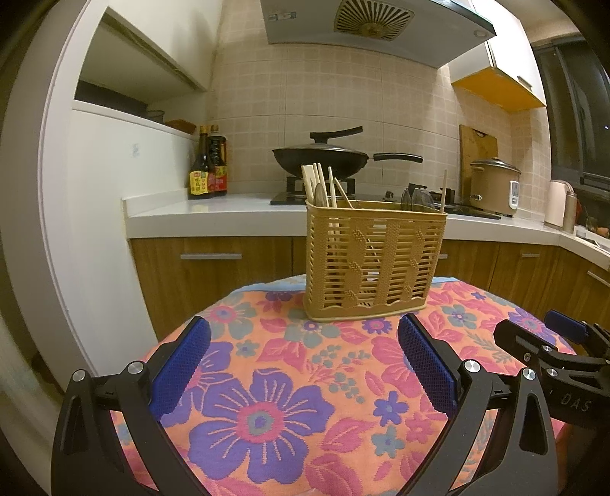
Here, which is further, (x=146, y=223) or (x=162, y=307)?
(x=162, y=307)

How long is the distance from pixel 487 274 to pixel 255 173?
970 millimetres

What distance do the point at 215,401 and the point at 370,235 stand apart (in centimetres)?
23.4

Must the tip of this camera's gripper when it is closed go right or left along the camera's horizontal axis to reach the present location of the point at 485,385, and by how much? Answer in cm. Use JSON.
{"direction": "right", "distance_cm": 5.8}

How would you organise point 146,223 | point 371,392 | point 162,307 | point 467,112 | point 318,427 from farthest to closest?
point 467,112
point 162,307
point 146,223
point 371,392
point 318,427

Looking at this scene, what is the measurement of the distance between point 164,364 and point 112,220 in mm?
502

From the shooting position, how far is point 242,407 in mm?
164

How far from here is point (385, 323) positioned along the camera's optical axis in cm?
28.5

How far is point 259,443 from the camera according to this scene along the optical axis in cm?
13.2

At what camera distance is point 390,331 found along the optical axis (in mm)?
270

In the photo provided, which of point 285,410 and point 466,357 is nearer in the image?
point 285,410

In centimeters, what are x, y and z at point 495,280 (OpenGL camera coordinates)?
(59.9, -8.6, -55.1)

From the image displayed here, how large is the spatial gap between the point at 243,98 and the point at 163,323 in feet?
3.118

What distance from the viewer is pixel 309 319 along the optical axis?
0.965ft

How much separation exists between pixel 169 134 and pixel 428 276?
78.7 centimetres

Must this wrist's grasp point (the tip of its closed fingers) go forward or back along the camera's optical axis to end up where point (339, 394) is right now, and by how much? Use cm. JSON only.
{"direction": "forward", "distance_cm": 5.3}

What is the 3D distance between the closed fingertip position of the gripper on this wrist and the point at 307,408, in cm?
10.4

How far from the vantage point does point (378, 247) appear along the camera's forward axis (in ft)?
0.870

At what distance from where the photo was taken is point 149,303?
0.512 m

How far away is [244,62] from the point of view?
0.799 meters

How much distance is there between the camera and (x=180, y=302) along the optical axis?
51.3 centimetres

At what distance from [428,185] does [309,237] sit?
1.014 meters

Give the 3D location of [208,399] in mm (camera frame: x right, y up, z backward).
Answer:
(-85, -130, -166)

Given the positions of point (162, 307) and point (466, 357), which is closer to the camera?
point (466, 357)

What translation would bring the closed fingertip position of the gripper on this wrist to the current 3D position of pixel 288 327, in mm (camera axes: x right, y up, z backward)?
(-20, -56, -147)

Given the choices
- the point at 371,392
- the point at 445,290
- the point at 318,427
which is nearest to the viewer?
the point at 318,427

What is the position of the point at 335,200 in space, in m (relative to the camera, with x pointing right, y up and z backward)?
(0.042, 0.070, -0.307)
